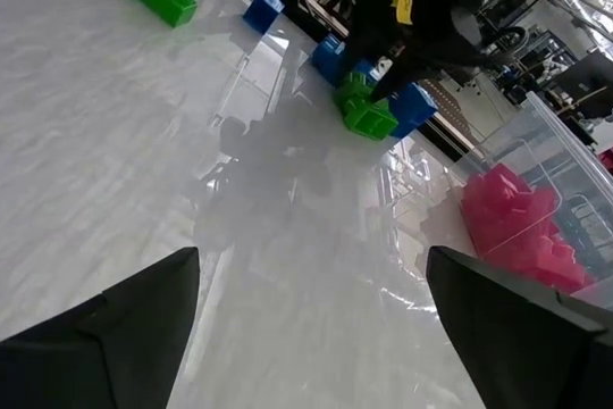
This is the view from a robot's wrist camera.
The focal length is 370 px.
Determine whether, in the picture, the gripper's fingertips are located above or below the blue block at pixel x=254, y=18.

Below

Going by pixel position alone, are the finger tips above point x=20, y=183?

No

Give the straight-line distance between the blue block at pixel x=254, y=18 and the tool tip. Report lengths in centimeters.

About 40.0cm

